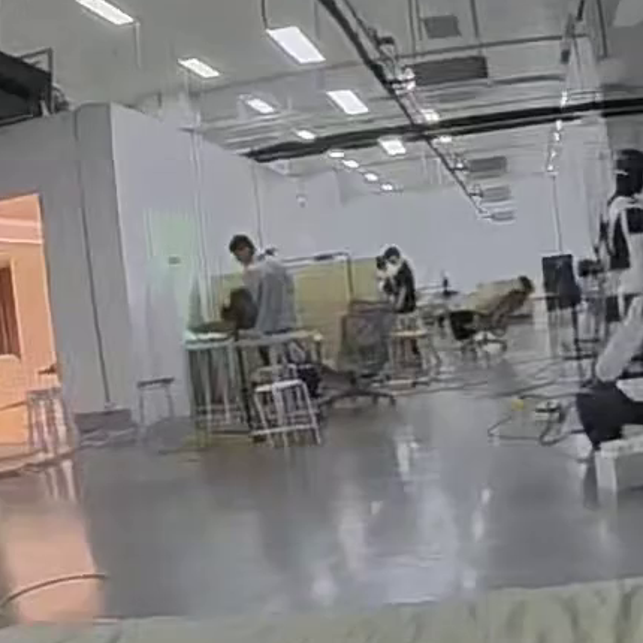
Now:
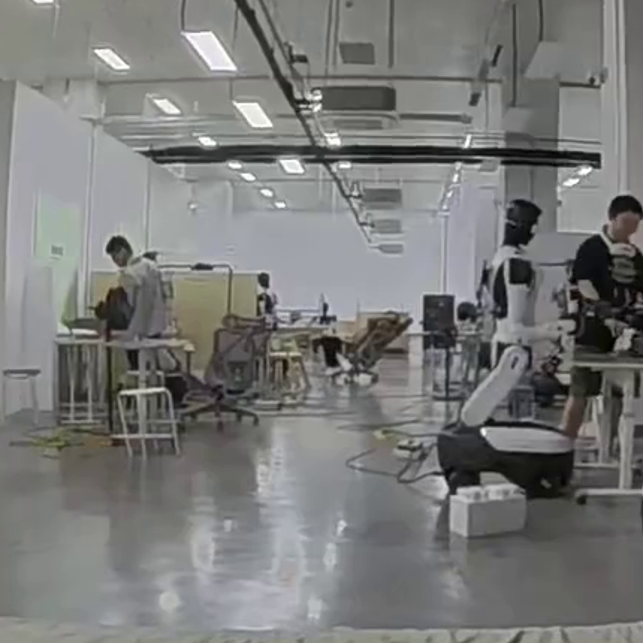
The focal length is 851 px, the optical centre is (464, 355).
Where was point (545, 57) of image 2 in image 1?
[629, 4]
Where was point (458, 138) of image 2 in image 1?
[554, 97]
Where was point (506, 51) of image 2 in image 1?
[590, 4]
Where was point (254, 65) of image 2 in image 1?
[342, 52]
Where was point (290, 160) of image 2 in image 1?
[391, 141]
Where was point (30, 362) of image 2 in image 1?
[163, 372]
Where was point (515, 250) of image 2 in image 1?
[629, 200]
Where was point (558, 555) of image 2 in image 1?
out of view
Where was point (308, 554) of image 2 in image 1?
[457, 525]
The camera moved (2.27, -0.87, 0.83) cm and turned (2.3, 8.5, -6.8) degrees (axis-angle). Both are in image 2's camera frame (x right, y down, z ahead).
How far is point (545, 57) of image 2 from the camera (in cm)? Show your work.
Same point in image 1: (629, 4)
Lens distortion: too large to triangulate
Estimated depth: about 757.1 cm
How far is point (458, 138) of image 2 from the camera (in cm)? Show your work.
Same point in image 1: (554, 97)
Lens distortion: too large to triangulate
Estimated depth: about 798.6 cm
